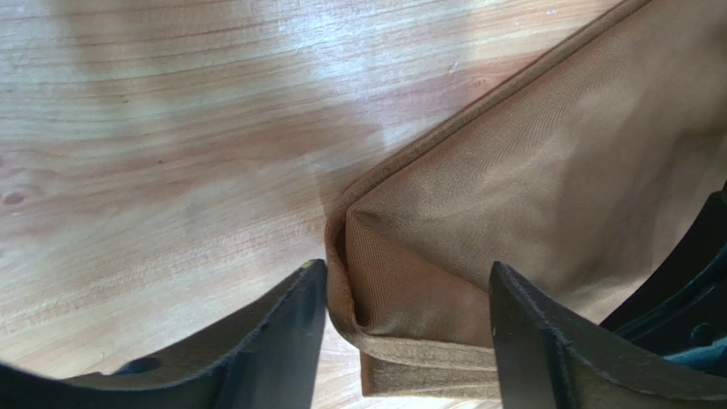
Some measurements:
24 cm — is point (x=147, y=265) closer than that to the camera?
Yes
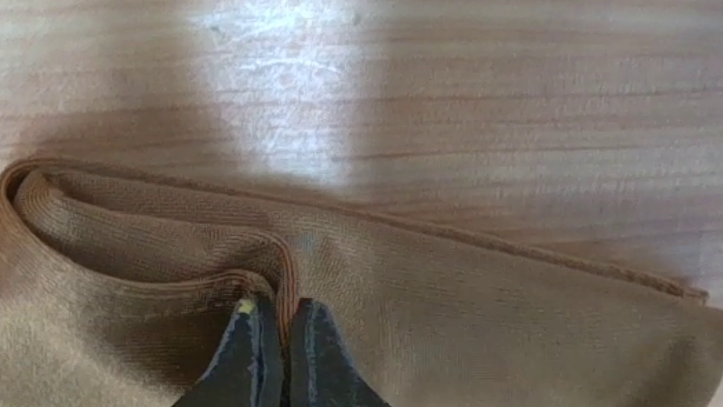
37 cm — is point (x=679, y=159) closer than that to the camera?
Yes
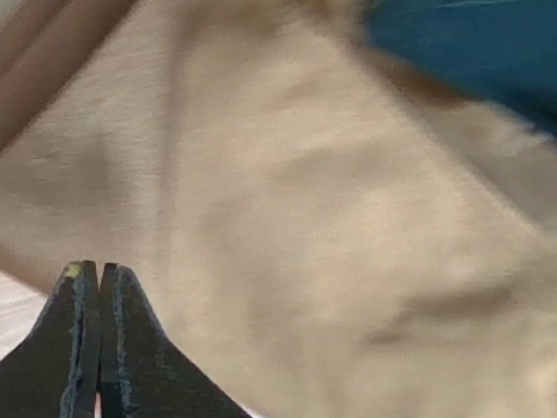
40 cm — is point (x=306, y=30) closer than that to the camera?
Yes
